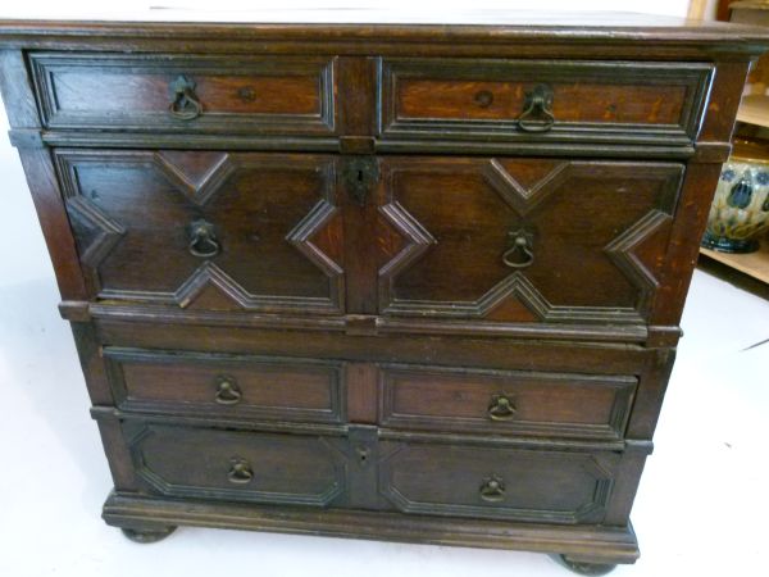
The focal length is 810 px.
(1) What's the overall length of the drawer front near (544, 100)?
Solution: Around 42.1 cm, longest side.
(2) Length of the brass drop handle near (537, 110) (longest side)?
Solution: Estimated 6.3 cm.
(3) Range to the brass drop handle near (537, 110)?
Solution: It's about 106.3 cm away.
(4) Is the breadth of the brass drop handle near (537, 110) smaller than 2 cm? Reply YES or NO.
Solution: NO
